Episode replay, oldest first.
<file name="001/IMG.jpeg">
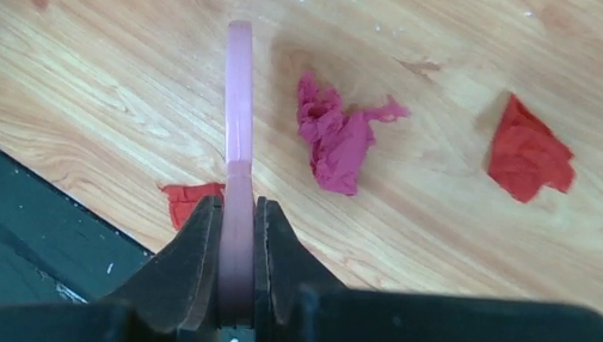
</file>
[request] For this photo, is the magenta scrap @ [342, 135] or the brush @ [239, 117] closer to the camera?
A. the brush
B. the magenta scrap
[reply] A
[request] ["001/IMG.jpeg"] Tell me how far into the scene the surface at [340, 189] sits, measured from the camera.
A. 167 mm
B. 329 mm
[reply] B
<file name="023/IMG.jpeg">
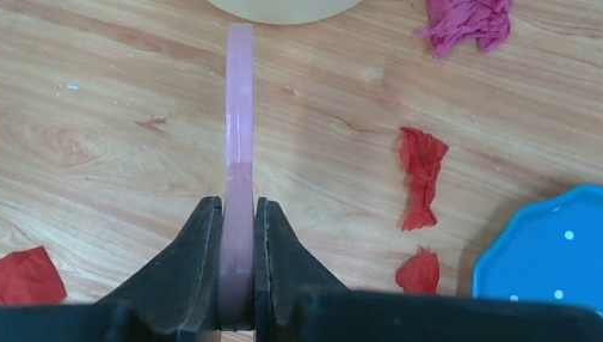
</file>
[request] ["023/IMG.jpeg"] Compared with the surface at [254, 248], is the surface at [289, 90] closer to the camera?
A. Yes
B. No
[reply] B
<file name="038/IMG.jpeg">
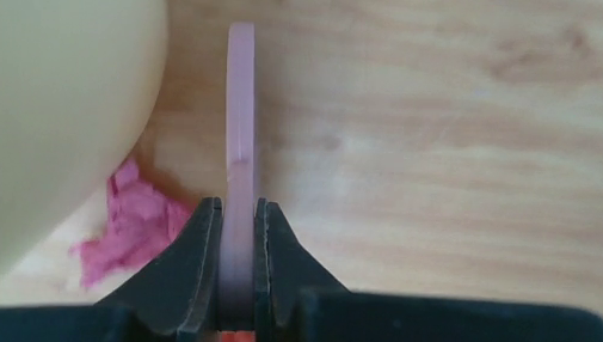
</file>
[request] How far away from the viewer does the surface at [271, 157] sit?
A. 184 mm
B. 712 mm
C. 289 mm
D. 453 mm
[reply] C
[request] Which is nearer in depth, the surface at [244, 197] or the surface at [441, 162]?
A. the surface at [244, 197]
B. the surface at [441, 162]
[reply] A
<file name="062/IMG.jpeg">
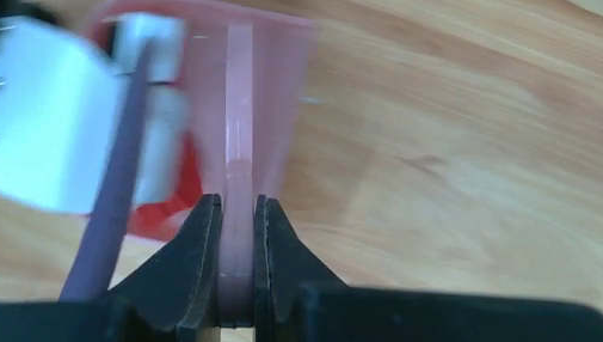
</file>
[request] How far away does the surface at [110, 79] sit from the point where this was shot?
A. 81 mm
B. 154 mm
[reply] B
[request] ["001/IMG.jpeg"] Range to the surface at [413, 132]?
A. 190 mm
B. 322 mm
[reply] B
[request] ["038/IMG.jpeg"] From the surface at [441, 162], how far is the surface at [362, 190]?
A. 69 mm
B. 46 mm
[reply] B
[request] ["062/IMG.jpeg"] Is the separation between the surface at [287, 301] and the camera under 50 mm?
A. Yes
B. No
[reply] B
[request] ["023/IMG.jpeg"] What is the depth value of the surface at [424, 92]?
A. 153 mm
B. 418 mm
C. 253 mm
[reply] B
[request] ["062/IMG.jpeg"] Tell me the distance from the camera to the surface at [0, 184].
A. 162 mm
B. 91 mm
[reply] A
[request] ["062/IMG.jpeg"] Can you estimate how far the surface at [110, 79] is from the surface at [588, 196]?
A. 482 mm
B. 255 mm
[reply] B
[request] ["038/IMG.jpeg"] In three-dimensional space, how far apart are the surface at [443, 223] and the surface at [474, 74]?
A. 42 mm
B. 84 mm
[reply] B
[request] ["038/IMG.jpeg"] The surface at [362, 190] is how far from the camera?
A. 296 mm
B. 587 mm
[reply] A
